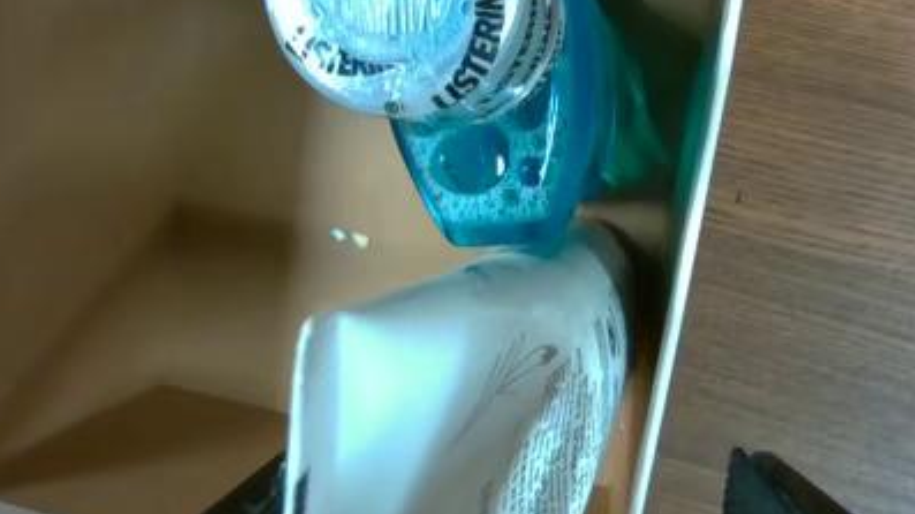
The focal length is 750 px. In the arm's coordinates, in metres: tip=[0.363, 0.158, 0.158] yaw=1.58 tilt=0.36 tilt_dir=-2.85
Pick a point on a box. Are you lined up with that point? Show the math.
Box: pixel (148, 178)
Where the gripper would land: (556, 427)
Offset right in the image ~ -0.157 m
Offset up in the image ~ 0.031 m
Image right, in the arm's axes = (cos(yaw), sin(yaw)) = (cos(1.58), sin(1.58)) = (-0.009, 1.000)
Image up, in the arm's axes = (-sin(yaw), cos(yaw)) = (-1.000, -0.009)
Move = offset right * image right + offset up * image up = -0.157 * (-0.009, 1.000) + 0.031 * (-1.000, -0.009) = (-0.030, -0.157) m
Goal = tip + move = (0.363, 0.158) + (-0.030, -0.157) = (0.333, 0.001) m
Length of the move = sqrt((-0.030)**2 + (-0.157)**2) = 0.160 m
Lined up (within 0.02 m)? 0.160 >= 0.02, so no
